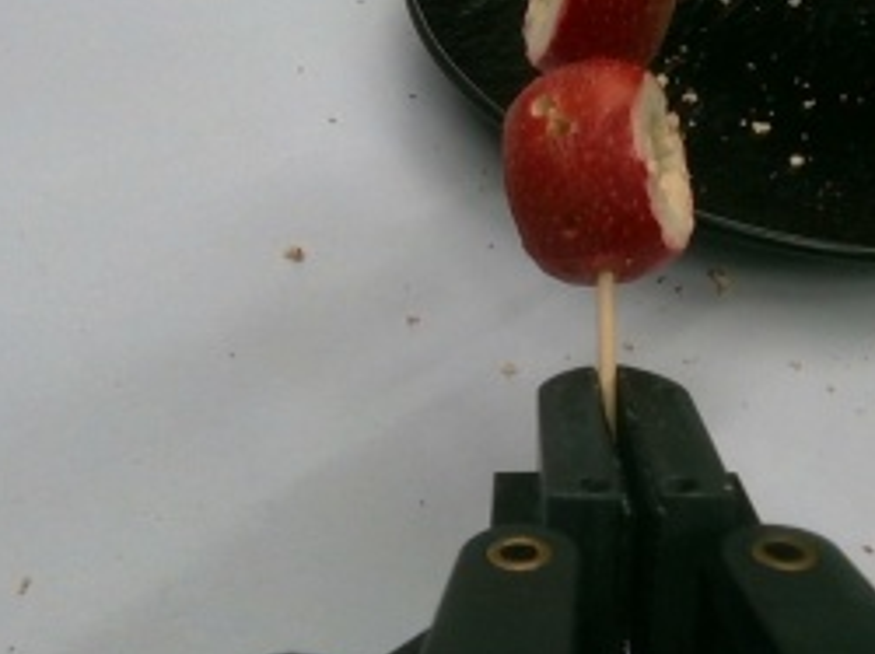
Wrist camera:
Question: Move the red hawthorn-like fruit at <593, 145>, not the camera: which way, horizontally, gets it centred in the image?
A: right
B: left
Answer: B

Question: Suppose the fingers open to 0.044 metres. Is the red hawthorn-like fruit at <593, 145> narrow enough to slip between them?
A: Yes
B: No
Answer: A

